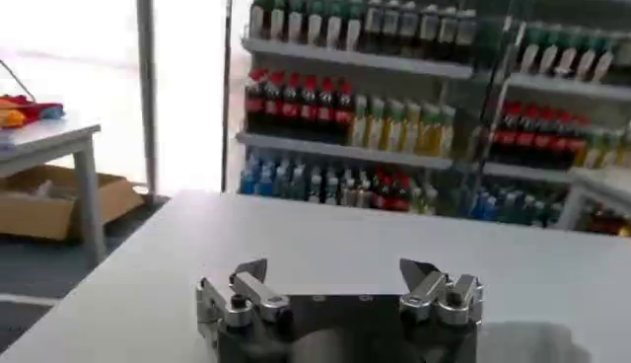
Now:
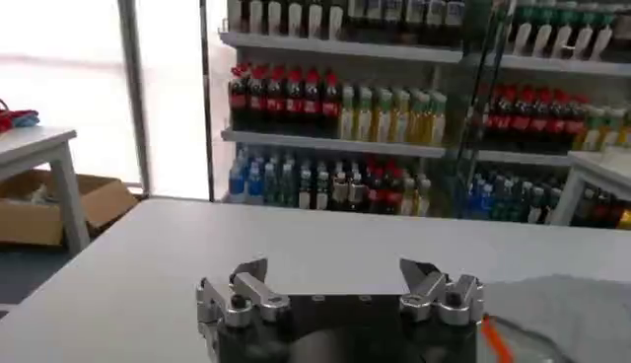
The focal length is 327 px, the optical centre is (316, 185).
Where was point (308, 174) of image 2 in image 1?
[318, 179]
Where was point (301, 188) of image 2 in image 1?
[310, 192]
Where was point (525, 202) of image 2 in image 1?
[527, 216]
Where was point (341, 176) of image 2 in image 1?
[350, 182]
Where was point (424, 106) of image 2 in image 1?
[433, 118]
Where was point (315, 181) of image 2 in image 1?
[325, 186]
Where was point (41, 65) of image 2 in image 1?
[57, 62]
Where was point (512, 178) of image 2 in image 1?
[514, 191]
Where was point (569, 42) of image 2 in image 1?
[572, 65]
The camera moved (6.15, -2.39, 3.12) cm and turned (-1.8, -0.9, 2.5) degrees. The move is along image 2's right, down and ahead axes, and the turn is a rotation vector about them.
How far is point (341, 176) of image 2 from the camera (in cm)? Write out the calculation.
Same point in image 1: (350, 182)
Lens distortion: small
With the camera's turn undone = (350, 182) rotated by (1.8, 0.9, -2.5) degrees = (355, 170)
Disparity in x = 355 - 341 = 14 px
Pixels from centre = 355 - 316 = 39 px
Depth = (focal length * move right - pixels from centre * move ahead) / disparity = (327 * 6.15 - 39 * 3.12) / 14 = (2011.05 - 121.68) / 14 = 1889.37 / 14 = 135.0 cm
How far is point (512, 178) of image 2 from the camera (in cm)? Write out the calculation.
Same point in image 1: (514, 191)
Lens distortion: small
With the camera's turn undone = (514, 191) rotated by (1.8, 0.9, -2.5) degrees = (521, 172)
Disparity in x = 521 - 512 = 9 px, too small to triangulate
Depth ~ 141.0 cm
